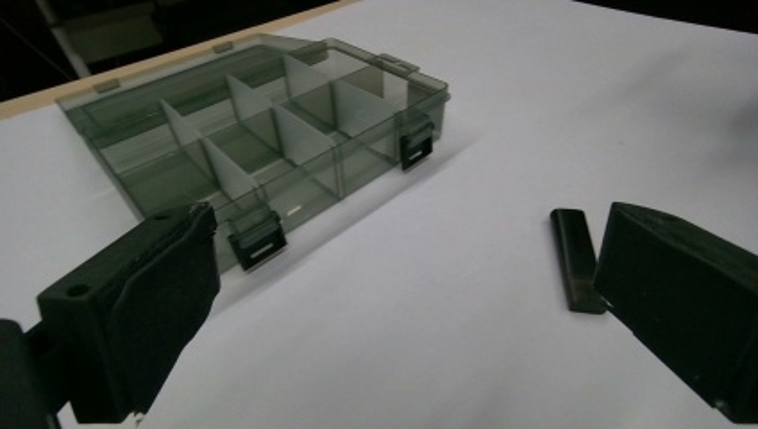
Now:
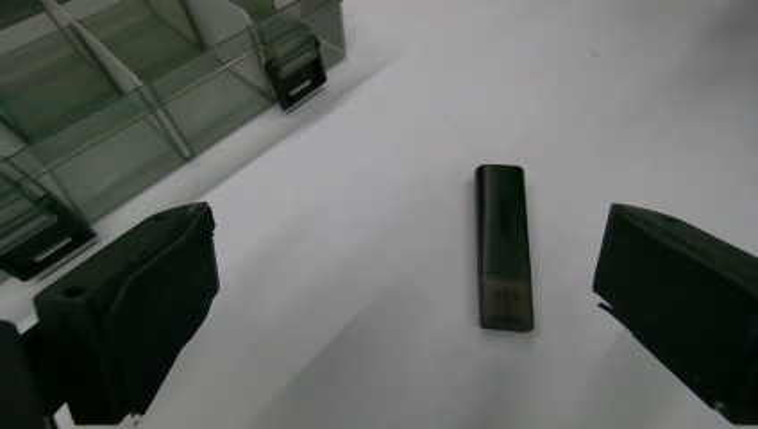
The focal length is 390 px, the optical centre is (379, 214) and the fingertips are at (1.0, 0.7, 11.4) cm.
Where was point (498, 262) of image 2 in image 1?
[577, 268]
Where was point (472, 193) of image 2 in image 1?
[550, 228]
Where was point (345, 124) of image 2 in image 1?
[449, 181]
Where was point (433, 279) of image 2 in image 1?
[530, 281]
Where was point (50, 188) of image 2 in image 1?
[273, 208]
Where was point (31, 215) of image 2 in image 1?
[266, 223]
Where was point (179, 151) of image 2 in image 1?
[336, 193]
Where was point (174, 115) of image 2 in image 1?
[344, 168]
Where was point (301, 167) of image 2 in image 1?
[421, 208]
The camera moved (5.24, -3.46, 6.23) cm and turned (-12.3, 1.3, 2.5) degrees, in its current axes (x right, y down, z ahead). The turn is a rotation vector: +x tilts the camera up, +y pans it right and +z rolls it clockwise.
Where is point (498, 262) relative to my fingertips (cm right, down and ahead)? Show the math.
Match in image 1: (577, 268)
Lens distortion: small
Without the rotation = (577, 268) rotated by (12.3, -1.3, -2.5) degrees = (565, 175)
Disparity in y = 175 - 262 = -87 px
Pixels from centre = 175 - 214 = -39 px
Depth = (focal length · move down - pixels from centre · move ahead) / disparity = (390 · (-3.46) - (-39) · 6.23) / (-87) = (-1349.4 - (-242.97)) / (-87) = -1106.43 / (-87) = 12.7 cm
Right of the camera = (x - centre x) · depth / focal length = (498 - 379) · 12.7 / 390 = 3.9 cm
Down from the camera = (y - centre y) · depth / focal length = (262 - 214) · 12.7 / 390 = 1.6 cm
Offset = (right, down, depth) - fingertips = (3.9, 1.6, 12.7) - (1.0, 0.7, 11.4) = (2.9, 0.9, 1.3) cm
Between the fingers? maybe
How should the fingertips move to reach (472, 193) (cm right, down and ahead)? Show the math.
Match in image 1: (550, 228)
Lens distortion: small
Without the rotation = (550, 228) rotated by (12.3, -1.3, -2.5) degrees = (541, 136)
Disparity in x = 541 - 472 = 69 px
Pixels from centre = 541 - 379 = 162 px
Depth = (focal length · move right - pixels from centre · move ahead) / disparity = (390 · 5.24 - 162 · 6.23) / 69 = (2043.6 - 1009.26) / 69 = 1034.34 / 69 = 15.0 cm
Right of the camera = (x - centre x) · depth / focal length = (472 - 379) · 15.0 / 390 = 3.6 cm
Down from the camera = (y - centre y) · depth / focal length = (193 - 214) · 15.0 / 390 = -0.8 cm
Offset = (right, down, depth) - fingertips = (3.6, -0.8, 15.0) - (1.0, 0.7, 11.4) = (2.6, -1.5, 3.6) cm
Between the fingers? no
